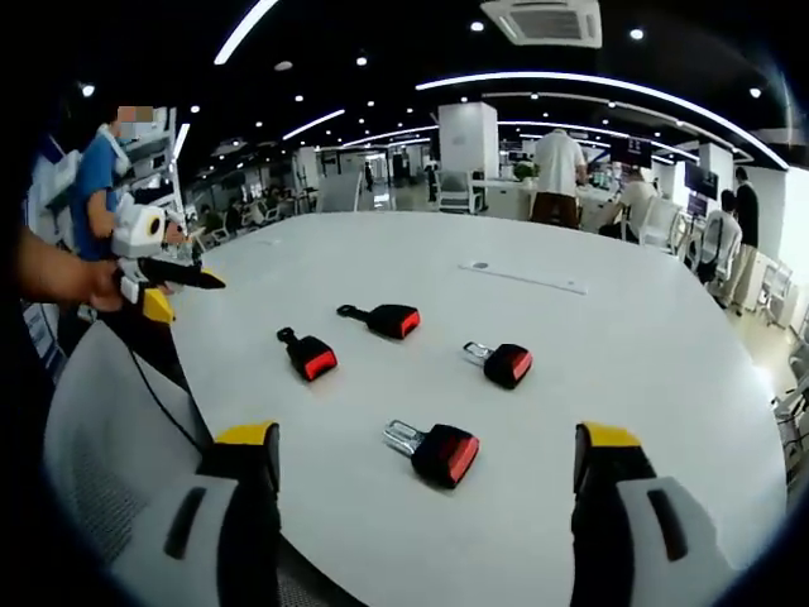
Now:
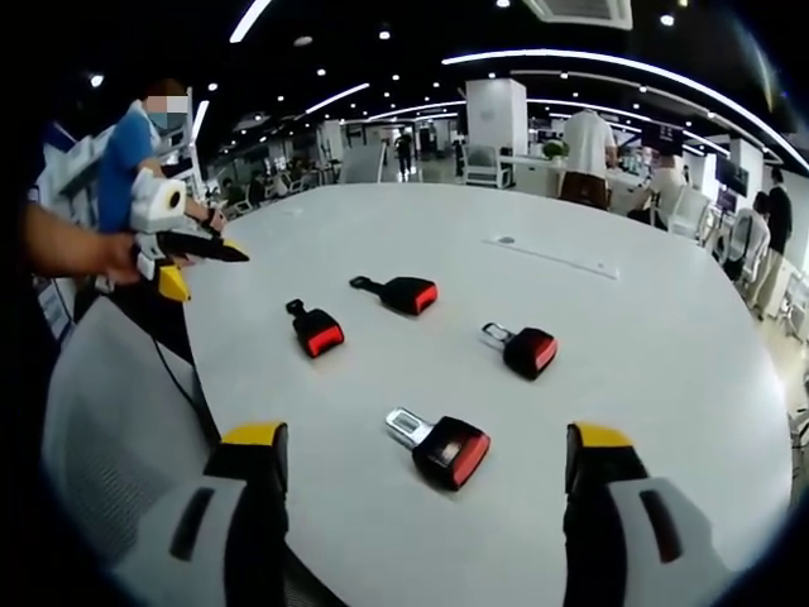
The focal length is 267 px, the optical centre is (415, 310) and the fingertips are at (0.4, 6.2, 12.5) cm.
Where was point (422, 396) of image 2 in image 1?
[413, 409]
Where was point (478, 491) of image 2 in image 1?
[471, 489]
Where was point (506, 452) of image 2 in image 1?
[495, 453]
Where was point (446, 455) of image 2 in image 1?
[441, 457]
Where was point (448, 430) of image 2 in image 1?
[440, 436]
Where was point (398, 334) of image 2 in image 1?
[386, 357]
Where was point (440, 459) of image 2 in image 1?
[435, 461]
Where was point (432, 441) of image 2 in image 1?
[427, 447]
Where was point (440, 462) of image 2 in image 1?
[435, 464]
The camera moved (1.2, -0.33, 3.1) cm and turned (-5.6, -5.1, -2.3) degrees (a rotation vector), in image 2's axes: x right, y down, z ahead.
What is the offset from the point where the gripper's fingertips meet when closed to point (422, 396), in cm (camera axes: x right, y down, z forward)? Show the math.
In image 1: (413, 409)
Lens distortion: too large to triangulate
Estimated depth ≈ 25.1 cm
Right of the camera ≈ 0.7 cm
Down from the camera ≈ 8.4 cm
Offset = (right, down, depth) − fingertips = (0.7, 8.4, 25.1) − (0.4, 6.2, 12.5) = (0.3, 2.2, 12.6) cm
Between the fingers? no
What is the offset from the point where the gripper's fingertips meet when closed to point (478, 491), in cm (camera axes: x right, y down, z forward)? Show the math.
In image 1: (471, 489)
Lens distortion: significant, but it mostly cancels in the depth
Without the rotation = (471, 489) rotated by (5.6, 5.1, 2.3) degrees = (486, 459)
Disparity in y = 459 − 491 = -32 px
Pixels from centre = 459 − 310 = 149 px
Depth = (focal length × move down − pixels from centre × move ahead) / disparity = (267 × (-0.33) − 149 × 3.1) / (-32) = (-88.11 − 461.9) / (-32) = -550.01 / (-32) = 17.2 cm
Right of the camera ≈ 5.0 cm
Down from the camera ≈ 14.3 cm
Offset = (right, down, depth) − fingertips = (5.0, 14.3, 17.2) − (0.4, 6.2, 12.5) = (4.6, 8.1, 4.7) cm
Between the fingers? no
